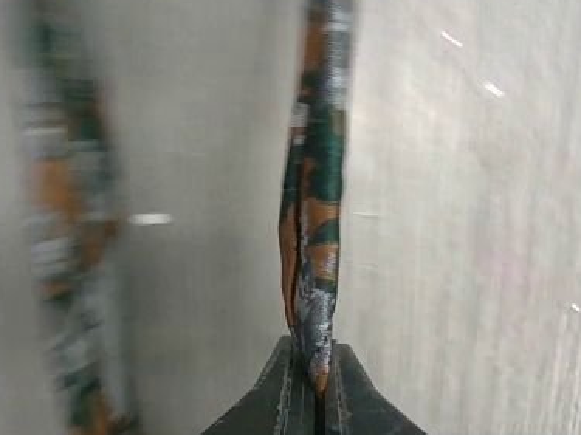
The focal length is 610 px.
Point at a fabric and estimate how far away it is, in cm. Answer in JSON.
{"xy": [72, 174], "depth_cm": 15.9}
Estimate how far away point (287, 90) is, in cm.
16.3
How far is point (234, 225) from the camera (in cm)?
17.2
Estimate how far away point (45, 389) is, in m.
0.179
